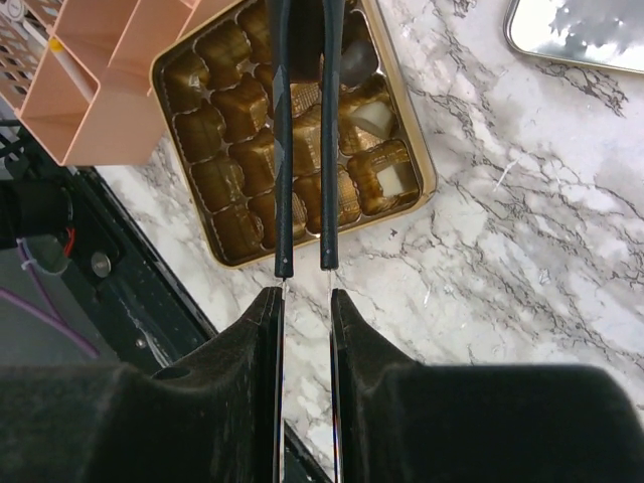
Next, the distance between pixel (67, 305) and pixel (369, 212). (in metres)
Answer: 0.426 metres
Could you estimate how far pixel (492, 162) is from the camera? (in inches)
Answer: 11.2 inches
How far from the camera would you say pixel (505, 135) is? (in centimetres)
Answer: 27.9 centimetres
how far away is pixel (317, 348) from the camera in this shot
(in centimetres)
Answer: 36.9 centimetres
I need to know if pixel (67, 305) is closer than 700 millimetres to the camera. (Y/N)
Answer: Y
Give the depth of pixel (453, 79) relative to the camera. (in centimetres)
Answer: 28.5 centimetres
